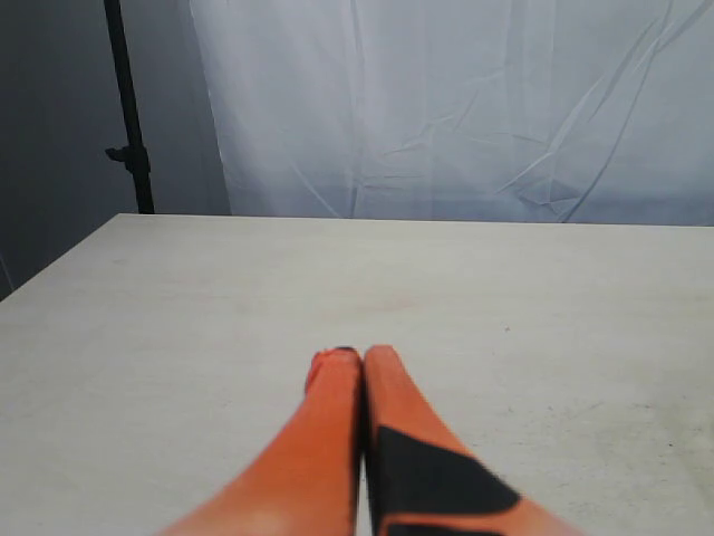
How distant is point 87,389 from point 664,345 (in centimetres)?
45.8

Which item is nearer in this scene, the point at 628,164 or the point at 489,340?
the point at 489,340

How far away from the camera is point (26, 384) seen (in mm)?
427

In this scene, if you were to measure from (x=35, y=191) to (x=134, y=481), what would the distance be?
2.713 feet

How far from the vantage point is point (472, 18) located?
0.65 meters

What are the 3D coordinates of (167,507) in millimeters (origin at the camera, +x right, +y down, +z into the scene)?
(-111, 156, 328)

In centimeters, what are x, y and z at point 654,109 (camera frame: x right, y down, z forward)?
(36.2, -16.0, 67.1)

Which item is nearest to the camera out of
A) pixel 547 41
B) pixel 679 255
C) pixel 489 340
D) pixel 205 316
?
pixel 489 340

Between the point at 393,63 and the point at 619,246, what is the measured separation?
0.34m

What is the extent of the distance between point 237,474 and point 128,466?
0.233ft

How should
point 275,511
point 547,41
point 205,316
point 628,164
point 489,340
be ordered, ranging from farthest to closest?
point 628,164
point 547,41
point 205,316
point 489,340
point 275,511

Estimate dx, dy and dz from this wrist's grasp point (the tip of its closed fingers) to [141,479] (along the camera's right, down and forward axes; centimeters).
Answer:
(-13.5, 11.6, 22.6)

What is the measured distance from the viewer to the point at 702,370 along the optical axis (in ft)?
1.40

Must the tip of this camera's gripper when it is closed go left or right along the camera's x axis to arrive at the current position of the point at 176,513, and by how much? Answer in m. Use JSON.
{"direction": "left", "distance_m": 0.106}

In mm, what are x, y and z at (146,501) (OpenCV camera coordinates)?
(-124, 154, 331)

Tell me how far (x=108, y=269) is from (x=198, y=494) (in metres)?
0.33

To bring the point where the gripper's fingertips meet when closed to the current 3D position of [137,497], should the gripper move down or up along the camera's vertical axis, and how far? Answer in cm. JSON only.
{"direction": "down", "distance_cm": 12.1}

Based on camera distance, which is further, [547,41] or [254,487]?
[547,41]

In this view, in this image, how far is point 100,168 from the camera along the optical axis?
957mm

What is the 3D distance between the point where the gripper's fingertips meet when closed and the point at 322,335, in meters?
0.36

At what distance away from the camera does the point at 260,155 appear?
76.6 centimetres

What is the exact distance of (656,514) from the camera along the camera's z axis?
31.5 cm

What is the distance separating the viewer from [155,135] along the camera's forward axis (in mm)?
775

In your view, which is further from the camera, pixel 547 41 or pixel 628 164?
pixel 628 164

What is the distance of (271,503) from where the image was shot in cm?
6.4

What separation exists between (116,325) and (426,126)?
43.9 cm

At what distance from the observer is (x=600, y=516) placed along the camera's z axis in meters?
0.32
